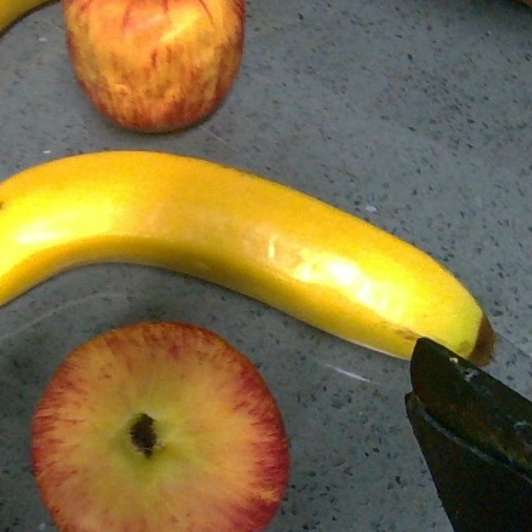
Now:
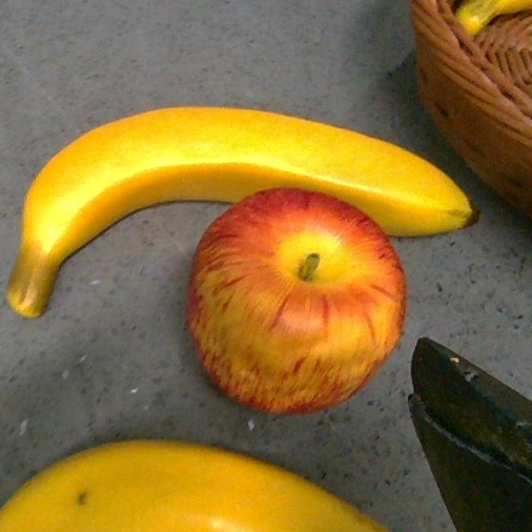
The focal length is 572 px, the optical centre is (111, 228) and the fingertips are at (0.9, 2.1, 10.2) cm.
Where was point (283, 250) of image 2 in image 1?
out of view
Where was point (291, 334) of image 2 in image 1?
[140, 29]
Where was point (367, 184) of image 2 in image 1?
out of view
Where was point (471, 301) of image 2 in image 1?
[328, 21]
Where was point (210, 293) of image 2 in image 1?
[74, 22]
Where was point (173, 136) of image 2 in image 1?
out of view
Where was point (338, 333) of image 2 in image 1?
[179, 19]
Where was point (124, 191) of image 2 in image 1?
out of view
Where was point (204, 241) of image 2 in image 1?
out of view
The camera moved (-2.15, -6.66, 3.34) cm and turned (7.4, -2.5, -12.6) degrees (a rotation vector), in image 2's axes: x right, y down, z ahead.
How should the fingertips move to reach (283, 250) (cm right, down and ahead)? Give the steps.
Match in image 1: out of view, so can't triangulate
Depth ≈ 17.7 cm
Right of the camera = (x - centre x) · depth / focal length = (283 - 111) · 17.7 / 572 = 5.3 cm
Down from the camera = (y - centre y) · depth / focal length = (250 - 228) · 17.7 / 572 = 0.7 cm
From the fingertips = (right, down, depth) - fingertips = (5.3, 0.7, 17.7) - (0.9, 2.1, 10.2) = (4.4, -1.4, 7.5) cm
Between the fingers? no
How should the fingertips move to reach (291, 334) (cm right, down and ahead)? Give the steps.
Match in image 1: (140, 29)
Lens distortion: small
Without the rotation = (140, 29) rotated by (-7.4, 2.5, 12.6) degrees = (197, 121)
Disparity in y = 121 - 334 = -213 px
Pixels from centre = 121 - 228 = -107 px
Depth = (focal length · move down - pixels from centre · move ahead) / disparity = (572 · (-6.66) - (-107) · 3.34) / (-213) = (-3809.52 - (-357.38)) / (-213) = -3452.14 / (-213) = 16.2 cm
Right of the camera = (x - centre x) · depth / focal length = (291 - 111) · 16.2 / 572 = 5.1 cm
Down from the camera = (y - centre y) · depth / focal length = (334 - 228) · 16.2 / 572 = 3.0 cm
From the fingertips = (right, down, depth) - fingertips = (5.1, 3.0, 16.2) - (0.9, 2.1, 10.2) = (4.2, 0.9, 6.0) cm
Between the fingers? no
